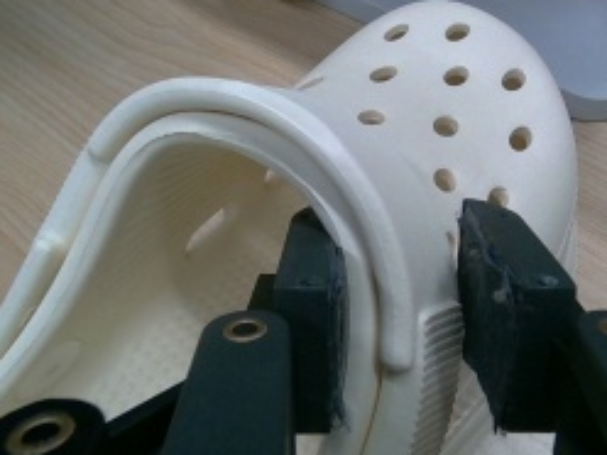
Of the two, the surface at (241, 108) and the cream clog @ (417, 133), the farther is the cream clog @ (417, 133).
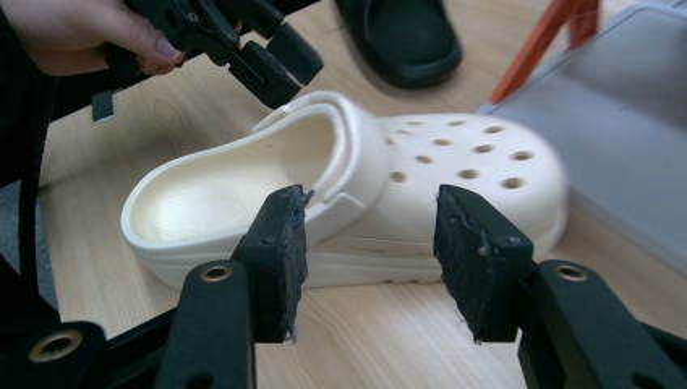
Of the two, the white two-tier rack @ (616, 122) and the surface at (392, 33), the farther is the surface at (392, 33).
